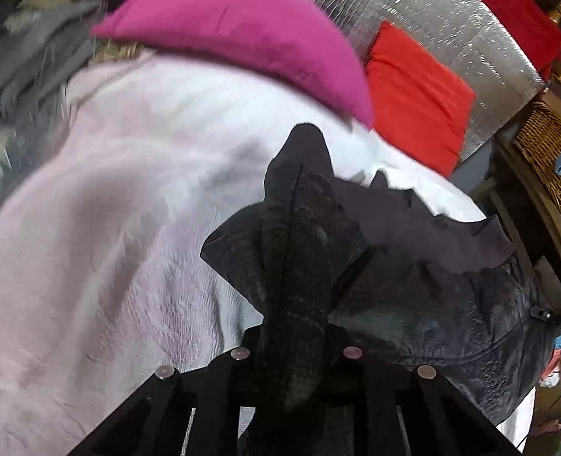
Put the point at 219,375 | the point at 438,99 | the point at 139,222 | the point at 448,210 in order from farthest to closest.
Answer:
the point at 438,99
the point at 448,210
the point at 139,222
the point at 219,375

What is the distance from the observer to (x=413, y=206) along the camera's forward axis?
310 millimetres

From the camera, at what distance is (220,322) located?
0.17 metres

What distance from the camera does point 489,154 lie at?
2.318ft

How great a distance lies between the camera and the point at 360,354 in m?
0.08

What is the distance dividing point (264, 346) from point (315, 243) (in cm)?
5.3

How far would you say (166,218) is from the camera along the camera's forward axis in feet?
0.65

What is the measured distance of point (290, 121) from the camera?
300mm

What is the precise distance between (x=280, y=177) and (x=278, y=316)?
0.08 metres

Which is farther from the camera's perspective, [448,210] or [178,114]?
[448,210]

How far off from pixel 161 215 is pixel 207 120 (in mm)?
146

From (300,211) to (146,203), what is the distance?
0.504 ft

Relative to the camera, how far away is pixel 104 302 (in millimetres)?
137

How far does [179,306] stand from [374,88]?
23.39 inches

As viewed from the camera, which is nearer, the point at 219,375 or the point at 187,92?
the point at 219,375

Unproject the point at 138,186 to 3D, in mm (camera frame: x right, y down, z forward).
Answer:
(-140, -42, 210)

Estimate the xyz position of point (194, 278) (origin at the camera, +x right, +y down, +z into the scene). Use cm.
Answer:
(-6.6, 3.8, 17.7)

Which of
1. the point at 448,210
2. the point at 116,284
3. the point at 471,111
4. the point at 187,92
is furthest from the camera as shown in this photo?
the point at 471,111

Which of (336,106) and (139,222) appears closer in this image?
(139,222)

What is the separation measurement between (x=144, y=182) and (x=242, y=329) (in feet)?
0.56

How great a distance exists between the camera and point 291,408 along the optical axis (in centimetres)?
6.4

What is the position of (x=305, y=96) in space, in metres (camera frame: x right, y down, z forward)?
(0.032, -0.182, 0.301)

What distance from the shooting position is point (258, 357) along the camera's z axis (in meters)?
0.08
